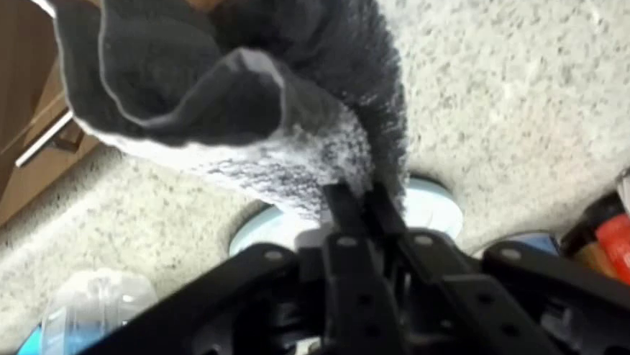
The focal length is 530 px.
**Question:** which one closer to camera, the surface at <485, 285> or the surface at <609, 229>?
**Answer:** surface at <485, 285>

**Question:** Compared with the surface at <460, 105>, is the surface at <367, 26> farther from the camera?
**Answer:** no

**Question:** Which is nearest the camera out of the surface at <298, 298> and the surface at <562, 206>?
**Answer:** surface at <298, 298>

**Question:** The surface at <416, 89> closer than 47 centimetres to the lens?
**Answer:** yes

